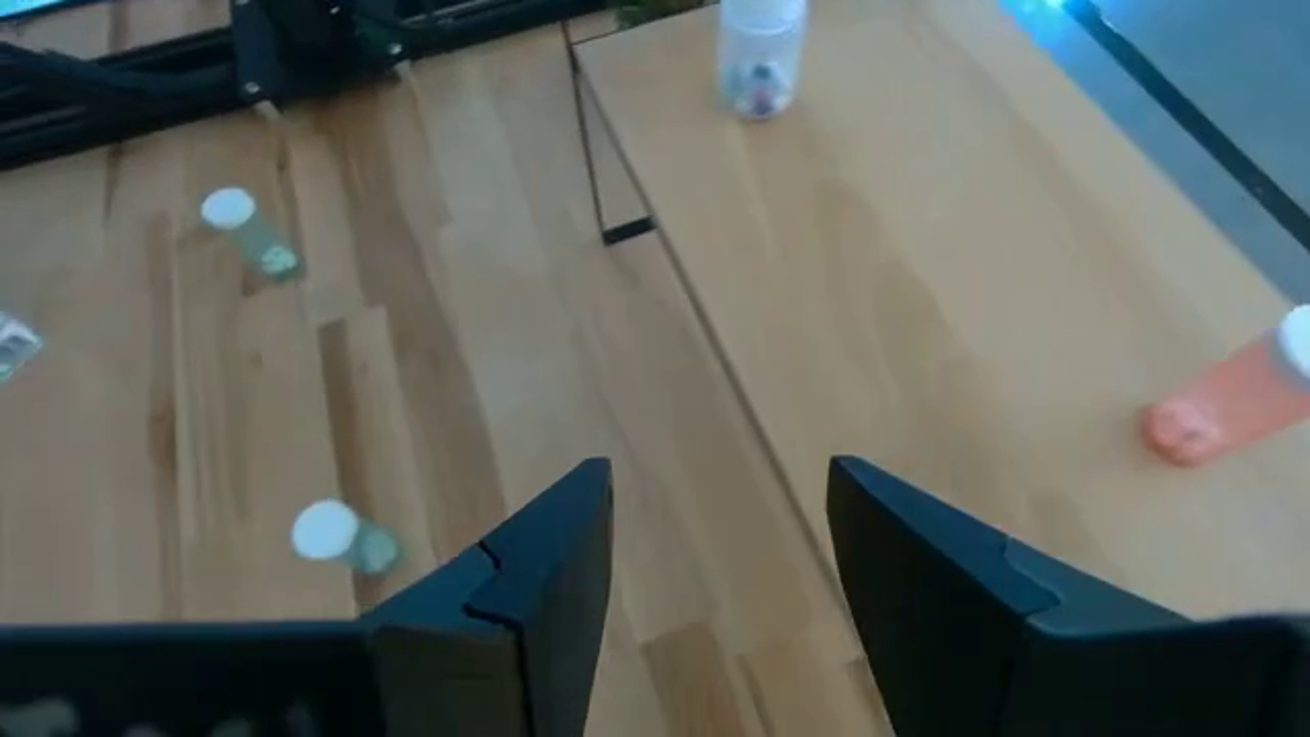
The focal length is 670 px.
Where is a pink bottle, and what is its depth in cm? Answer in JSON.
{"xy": [1223, 416], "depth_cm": 19.3}
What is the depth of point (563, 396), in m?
0.393
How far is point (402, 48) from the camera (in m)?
0.495
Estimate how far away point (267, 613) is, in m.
0.342
